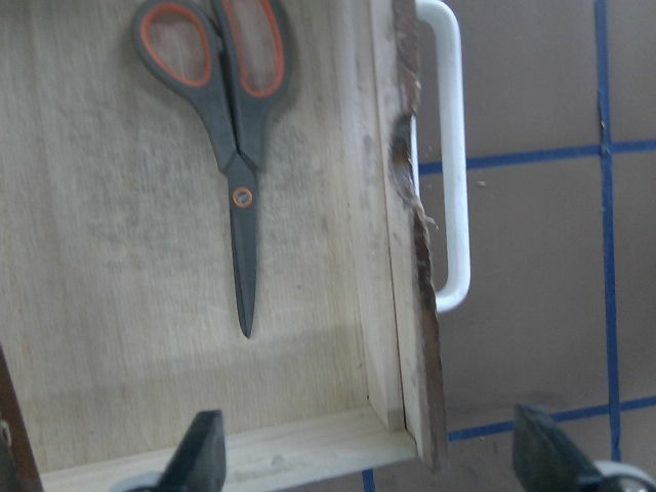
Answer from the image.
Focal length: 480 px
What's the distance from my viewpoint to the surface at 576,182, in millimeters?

413

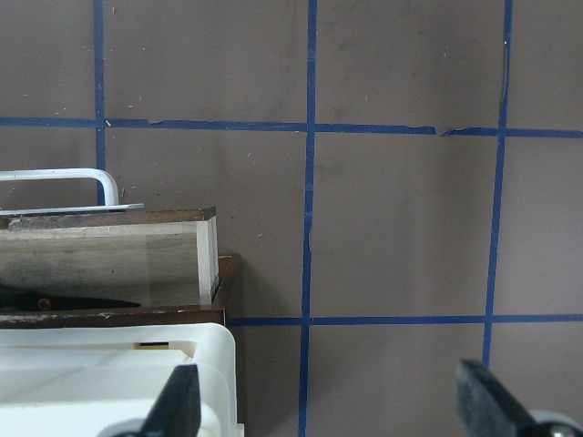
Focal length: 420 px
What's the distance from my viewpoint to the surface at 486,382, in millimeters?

126

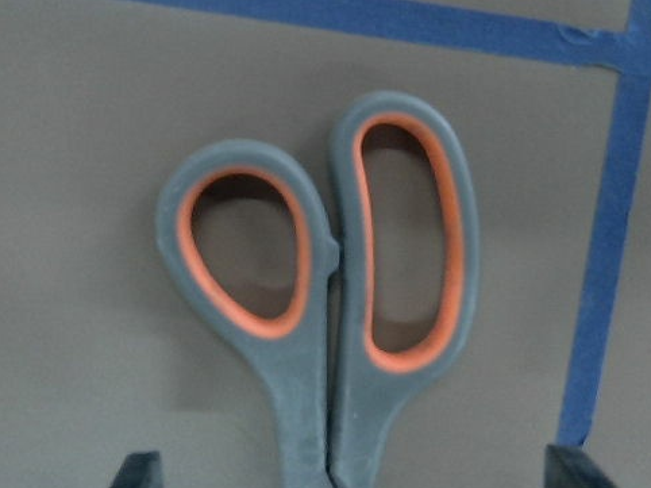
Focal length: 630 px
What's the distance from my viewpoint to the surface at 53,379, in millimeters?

159

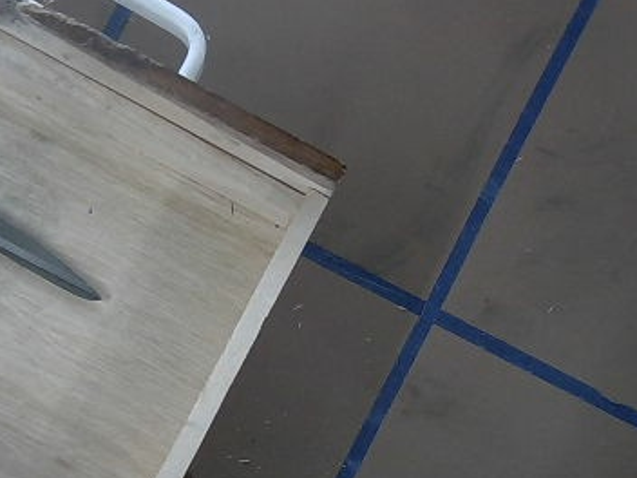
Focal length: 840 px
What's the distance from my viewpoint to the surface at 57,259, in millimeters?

376

